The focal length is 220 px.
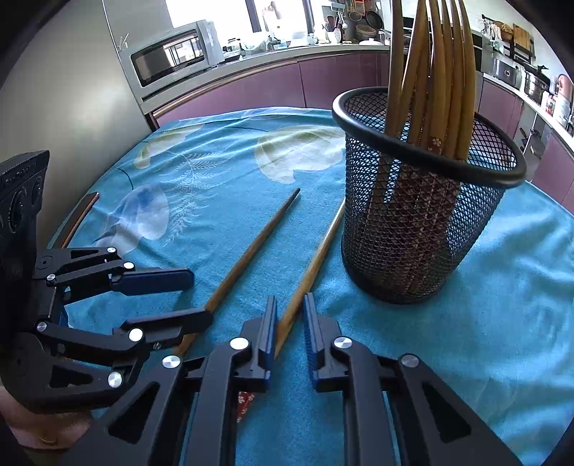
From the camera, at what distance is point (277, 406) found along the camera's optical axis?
0.097 metres

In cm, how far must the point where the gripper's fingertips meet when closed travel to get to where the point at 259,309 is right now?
2.0

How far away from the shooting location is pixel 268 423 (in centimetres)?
9.1

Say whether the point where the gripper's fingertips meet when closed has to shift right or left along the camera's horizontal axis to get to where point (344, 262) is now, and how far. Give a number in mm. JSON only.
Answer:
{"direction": "right", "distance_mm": 36}

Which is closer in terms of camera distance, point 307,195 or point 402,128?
point 402,128

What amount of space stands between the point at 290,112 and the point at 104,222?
318 millimetres

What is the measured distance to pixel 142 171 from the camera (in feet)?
0.967

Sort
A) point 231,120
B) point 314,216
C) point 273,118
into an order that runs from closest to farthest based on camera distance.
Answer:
point 314,216 < point 273,118 < point 231,120

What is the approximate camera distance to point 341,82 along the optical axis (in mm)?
1092

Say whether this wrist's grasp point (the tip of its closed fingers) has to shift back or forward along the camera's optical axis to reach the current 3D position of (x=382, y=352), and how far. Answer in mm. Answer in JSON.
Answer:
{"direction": "back", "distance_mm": 25}

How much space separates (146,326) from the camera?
0.094 metres

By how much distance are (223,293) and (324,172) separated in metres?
0.143

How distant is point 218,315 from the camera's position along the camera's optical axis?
0.135 metres

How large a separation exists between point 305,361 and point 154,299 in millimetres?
125

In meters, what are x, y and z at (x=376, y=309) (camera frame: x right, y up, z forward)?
(0.052, -0.036, 0.120)

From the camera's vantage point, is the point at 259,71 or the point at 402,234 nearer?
the point at 402,234

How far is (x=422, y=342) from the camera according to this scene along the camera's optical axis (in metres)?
0.101

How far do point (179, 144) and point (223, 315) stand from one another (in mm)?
323

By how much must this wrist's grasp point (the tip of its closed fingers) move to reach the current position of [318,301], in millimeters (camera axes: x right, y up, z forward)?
(17, 4, 1)

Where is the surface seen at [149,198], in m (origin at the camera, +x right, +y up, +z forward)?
(-0.177, 0.063, 0.236)

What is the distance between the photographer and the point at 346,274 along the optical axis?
13.8cm

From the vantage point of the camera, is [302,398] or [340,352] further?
[302,398]

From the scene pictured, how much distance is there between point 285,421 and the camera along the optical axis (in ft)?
0.299

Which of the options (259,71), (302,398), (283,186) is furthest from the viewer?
(259,71)

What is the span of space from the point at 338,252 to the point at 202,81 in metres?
0.774

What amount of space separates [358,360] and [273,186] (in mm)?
170

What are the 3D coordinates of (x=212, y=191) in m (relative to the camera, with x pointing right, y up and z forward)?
(-0.079, 0.059, 0.215)
